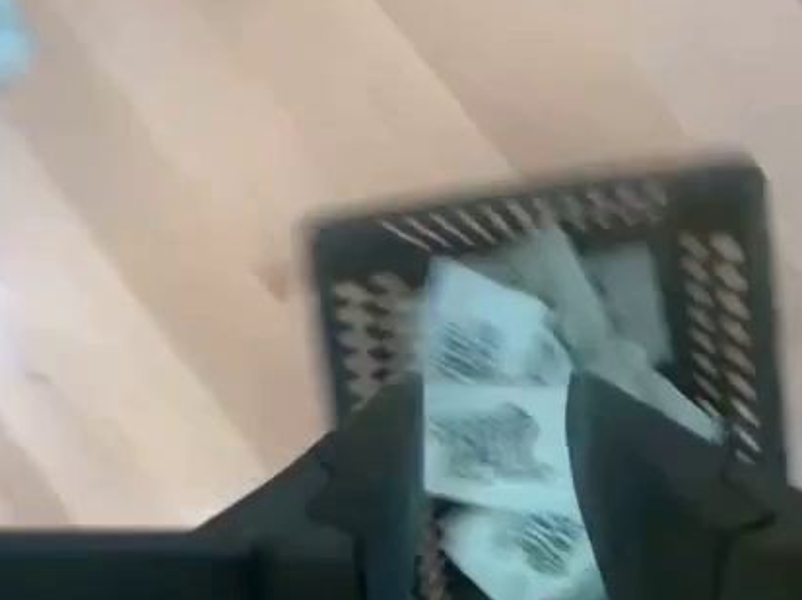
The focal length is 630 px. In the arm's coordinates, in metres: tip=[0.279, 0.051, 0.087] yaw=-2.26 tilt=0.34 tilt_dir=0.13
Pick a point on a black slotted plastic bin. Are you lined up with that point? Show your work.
Black slotted plastic bin: at (690, 210)
Where the gripper would land: (526, 335)
Error right in the picture ≈ 0.042 m
Error up in the picture ≈ 0.034 m
Picture right, in the arm's axes = (cos(yaw), sin(yaw)) = (cos(-2.26), sin(-2.26)) = (-0.636, -0.772)
Picture up, in the arm's axes = (-sin(yaw), cos(yaw)) = (0.772, -0.636)
Move = error right × picture right + error up × picture up = 0.042 × (-0.636, -0.772) + 0.034 × (0.772, -0.636) = (0.000, -0.054) m
Target = tip + move = (0.279, 0.051) + (0.000, -0.054) = (0.279, -0.003) m
Length of the move = √(0.000² + (-0.054)²) = 0.054 m
Lined up (within 0.02 m)? 0.054 ≥ 0.02, so no
